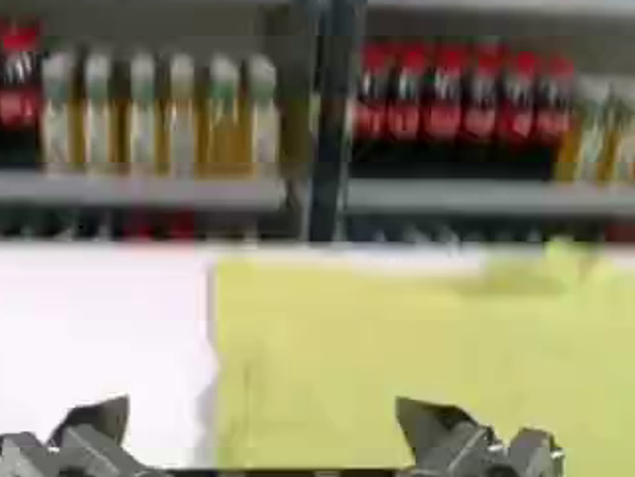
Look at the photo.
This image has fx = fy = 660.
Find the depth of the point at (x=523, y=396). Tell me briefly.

Maybe 458 mm.

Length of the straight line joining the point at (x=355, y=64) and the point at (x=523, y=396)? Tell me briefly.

That's roughly 727 mm.

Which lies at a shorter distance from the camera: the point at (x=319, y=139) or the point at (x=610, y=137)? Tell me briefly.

The point at (x=319, y=139) is closest.

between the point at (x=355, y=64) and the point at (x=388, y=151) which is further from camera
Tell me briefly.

The point at (x=388, y=151) is the more distant one.

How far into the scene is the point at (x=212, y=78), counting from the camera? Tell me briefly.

The depth is 1156 mm.

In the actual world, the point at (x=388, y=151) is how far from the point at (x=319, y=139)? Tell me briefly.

Somewhere around 206 mm.

